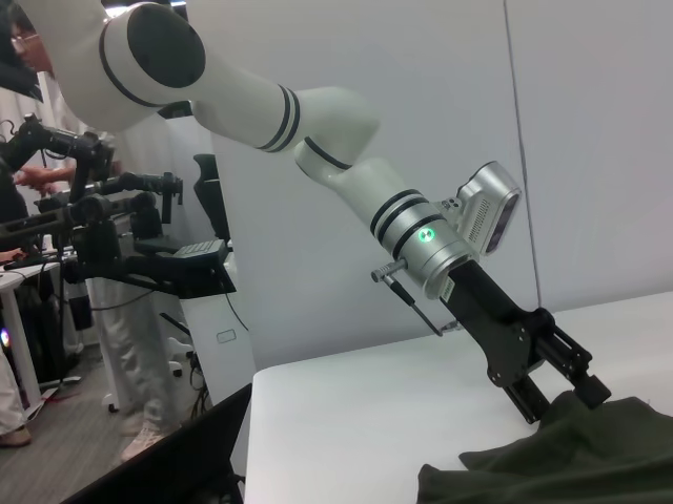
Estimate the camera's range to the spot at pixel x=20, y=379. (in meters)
3.578 m or so.
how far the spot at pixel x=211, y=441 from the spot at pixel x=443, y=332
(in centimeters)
Around 32.0 cm.
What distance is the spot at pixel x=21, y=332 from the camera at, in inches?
Roughly 141.1 in.
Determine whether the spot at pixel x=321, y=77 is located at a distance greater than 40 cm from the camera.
yep
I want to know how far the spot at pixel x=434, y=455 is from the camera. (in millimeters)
Around 508 mm.
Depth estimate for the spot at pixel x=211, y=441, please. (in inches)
Estimated at 29.6 in.
